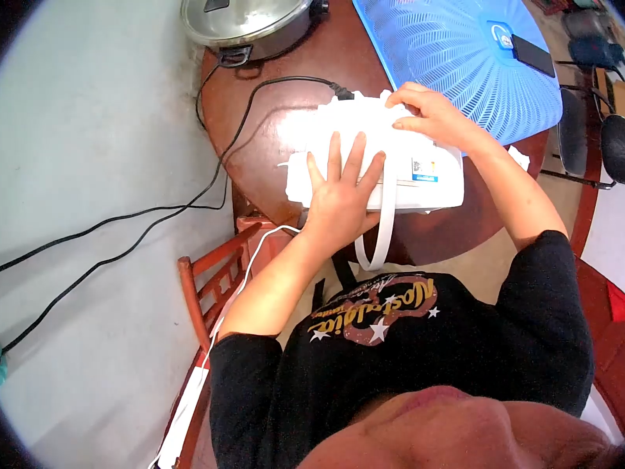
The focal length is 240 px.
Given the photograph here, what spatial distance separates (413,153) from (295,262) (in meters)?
0.231

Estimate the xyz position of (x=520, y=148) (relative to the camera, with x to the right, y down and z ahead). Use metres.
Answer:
(0.637, -0.270, 0.493)

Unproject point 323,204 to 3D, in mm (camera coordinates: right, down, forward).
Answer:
(14, -40, 316)

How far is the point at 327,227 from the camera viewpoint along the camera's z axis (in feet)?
1.021

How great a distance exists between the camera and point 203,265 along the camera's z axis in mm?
718

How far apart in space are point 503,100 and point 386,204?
1.229ft

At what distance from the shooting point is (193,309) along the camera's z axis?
24.23 inches

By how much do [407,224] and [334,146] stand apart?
44.7 cm

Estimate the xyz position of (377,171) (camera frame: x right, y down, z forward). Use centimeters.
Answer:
(8.7, -8.5, 30.7)

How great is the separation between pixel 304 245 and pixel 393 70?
1.513ft

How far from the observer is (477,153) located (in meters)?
0.252

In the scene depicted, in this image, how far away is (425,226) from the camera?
65.0 centimetres

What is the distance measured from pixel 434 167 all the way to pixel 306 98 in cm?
59.0

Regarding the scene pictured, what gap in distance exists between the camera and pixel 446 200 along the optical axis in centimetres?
34.6

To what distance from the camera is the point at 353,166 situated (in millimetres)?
306

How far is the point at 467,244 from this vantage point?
0.617 metres

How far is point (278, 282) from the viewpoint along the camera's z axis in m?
0.323
